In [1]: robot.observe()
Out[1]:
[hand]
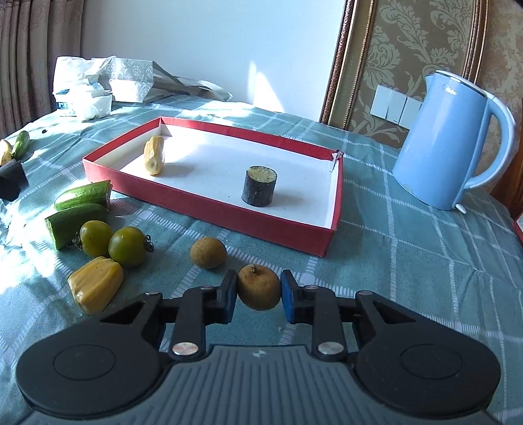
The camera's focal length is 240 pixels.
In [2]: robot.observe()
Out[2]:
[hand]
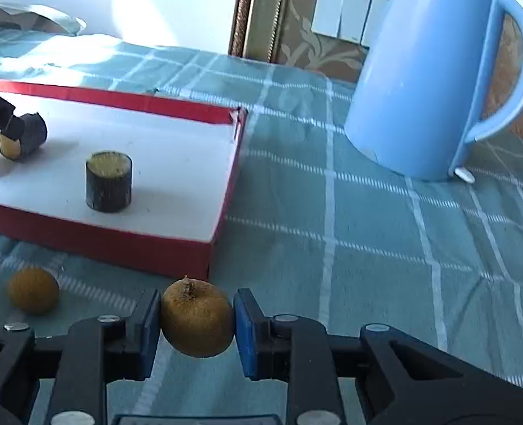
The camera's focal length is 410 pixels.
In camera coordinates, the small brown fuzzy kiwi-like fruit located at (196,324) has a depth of 12.3 centimeters.
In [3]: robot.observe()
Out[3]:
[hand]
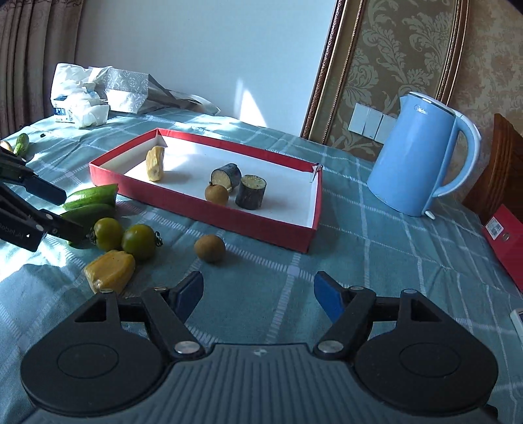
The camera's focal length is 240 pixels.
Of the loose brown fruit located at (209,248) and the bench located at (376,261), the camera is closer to the loose brown fruit.
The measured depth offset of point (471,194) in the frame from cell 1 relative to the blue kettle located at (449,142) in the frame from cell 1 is 14.6 centimeters.
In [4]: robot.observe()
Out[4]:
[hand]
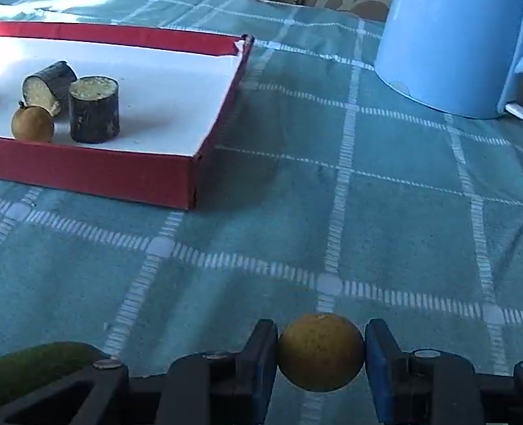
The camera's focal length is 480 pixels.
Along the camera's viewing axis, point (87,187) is 26.9 centimeters out.
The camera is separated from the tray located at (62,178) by 26.7 centimeters.
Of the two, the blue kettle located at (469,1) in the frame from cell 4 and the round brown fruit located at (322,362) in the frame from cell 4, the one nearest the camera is the round brown fruit.
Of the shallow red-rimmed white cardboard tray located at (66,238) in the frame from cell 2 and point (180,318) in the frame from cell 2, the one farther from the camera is the shallow red-rimmed white cardboard tray located at (66,238) in the frame from cell 2.
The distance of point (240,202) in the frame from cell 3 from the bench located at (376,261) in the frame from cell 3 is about 19.3 centimeters.
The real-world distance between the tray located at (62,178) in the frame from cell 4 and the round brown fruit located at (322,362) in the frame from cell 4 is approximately 19.8 centimeters.
